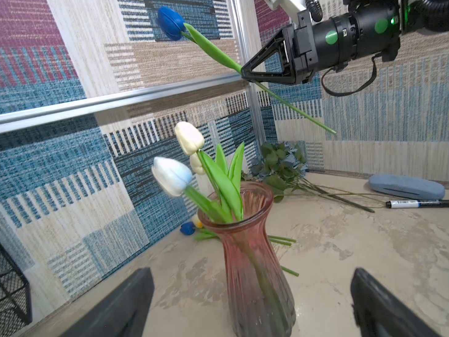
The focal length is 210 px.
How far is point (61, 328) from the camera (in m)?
0.41
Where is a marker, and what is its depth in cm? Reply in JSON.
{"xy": [415, 203], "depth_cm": 49.0}
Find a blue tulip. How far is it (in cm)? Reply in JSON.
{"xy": [172, 20], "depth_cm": 30.0}
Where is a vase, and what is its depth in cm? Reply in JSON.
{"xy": [259, 293], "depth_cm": 27.3}
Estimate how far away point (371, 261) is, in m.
0.39
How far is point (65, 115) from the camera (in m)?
0.43
